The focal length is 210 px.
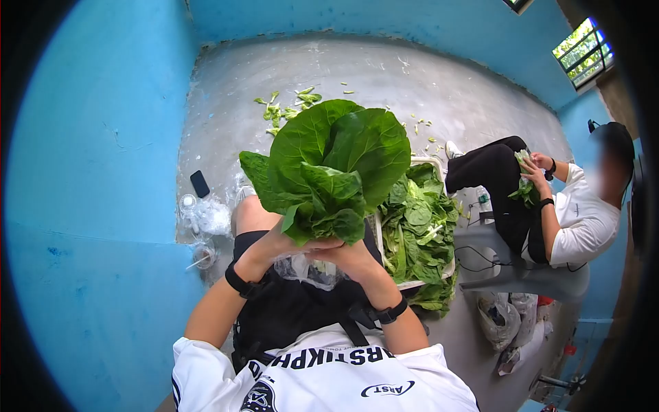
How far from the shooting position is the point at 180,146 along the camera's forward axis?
3.127 ft

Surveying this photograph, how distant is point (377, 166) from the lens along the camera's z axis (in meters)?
0.244

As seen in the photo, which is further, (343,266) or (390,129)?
(343,266)

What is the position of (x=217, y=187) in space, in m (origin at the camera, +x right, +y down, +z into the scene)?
(-0.566, -0.101, 0.991)

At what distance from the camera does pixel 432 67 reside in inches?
54.88

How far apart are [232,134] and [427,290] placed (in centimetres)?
132.2

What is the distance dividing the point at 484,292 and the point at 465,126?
1208 mm

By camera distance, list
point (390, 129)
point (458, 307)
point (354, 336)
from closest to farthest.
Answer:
point (390, 129), point (354, 336), point (458, 307)

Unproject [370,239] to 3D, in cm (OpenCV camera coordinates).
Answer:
(10.4, 7.9, 49.8)

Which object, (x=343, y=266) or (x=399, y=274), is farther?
(x=399, y=274)

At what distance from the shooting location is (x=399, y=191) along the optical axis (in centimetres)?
70.4

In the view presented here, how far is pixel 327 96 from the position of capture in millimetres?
1148

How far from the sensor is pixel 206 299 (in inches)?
11.01

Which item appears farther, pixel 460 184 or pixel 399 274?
pixel 460 184

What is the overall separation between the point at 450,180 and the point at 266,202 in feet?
3.446

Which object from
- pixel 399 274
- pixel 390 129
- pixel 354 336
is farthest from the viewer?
pixel 399 274

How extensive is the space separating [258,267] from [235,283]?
0.048 m

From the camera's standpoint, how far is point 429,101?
1.275 meters

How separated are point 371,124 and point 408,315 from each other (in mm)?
331

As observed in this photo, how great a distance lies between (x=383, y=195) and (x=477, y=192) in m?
1.349

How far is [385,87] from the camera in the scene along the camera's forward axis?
1240 millimetres

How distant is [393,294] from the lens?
33.0 centimetres

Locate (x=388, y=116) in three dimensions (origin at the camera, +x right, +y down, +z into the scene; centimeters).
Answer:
(6.4, -9.3, 19.7)
